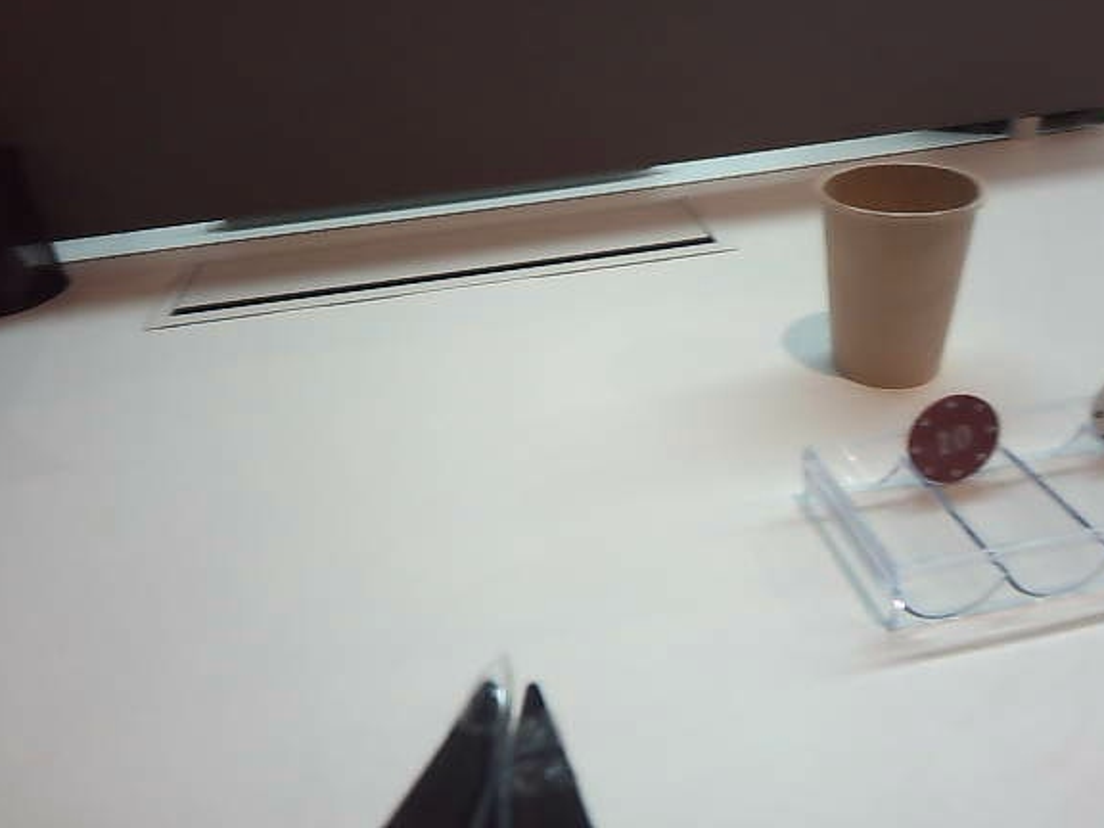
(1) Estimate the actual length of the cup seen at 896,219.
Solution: About 0.112 m.
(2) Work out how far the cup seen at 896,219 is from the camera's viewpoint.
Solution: About 0.373 m.
